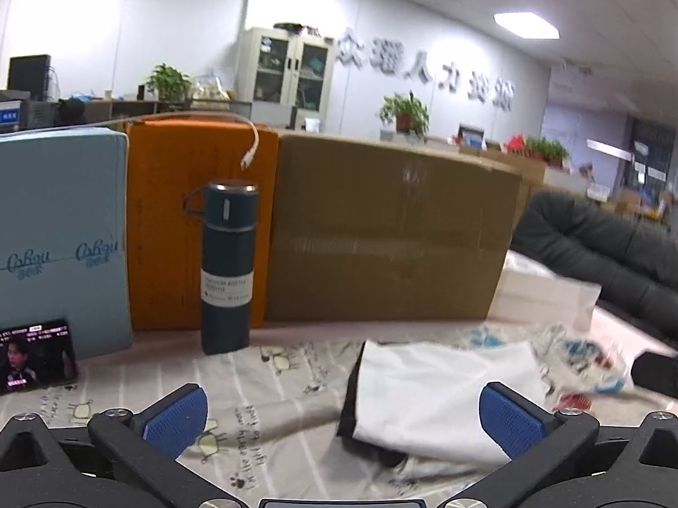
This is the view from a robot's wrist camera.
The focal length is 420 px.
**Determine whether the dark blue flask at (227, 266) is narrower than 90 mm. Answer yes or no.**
Yes.

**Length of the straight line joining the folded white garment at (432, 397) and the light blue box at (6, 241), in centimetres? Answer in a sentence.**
The estimated distance from the light blue box at (6, 241) to the folded white garment at (432, 397) is 50.0 cm.

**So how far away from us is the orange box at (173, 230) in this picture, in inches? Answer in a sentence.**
The orange box at (173, 230) is at a depth of 20.1 in.

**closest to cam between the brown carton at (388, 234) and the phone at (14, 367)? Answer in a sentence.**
Of the phone at (14, 367) and the brown carton at (388, 234), the one nearer the lens is the phone.

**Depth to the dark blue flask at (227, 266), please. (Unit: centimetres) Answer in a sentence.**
Relative to the camera, the dark blue flask at (227, 266) sits at a depth of 47.1 cm.

